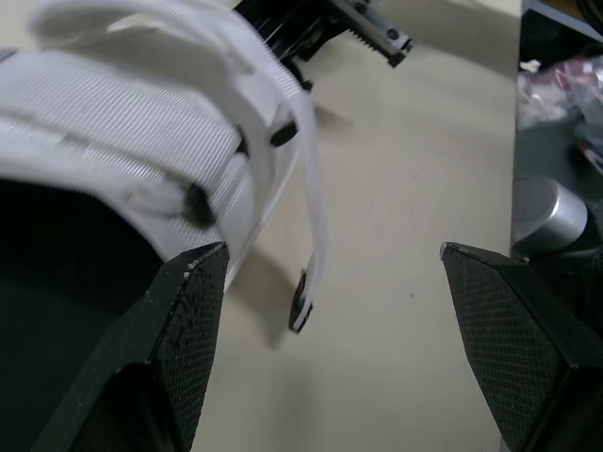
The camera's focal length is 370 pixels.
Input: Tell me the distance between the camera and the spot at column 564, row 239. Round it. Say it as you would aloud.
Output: Thirty-five centimetres.
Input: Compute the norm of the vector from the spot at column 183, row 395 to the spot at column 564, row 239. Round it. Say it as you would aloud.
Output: Forty centimetres.
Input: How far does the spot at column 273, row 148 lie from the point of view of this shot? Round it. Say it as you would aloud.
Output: Fourteen centimetres.
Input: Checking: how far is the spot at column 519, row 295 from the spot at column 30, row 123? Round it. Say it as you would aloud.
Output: Thirteen centimetres.
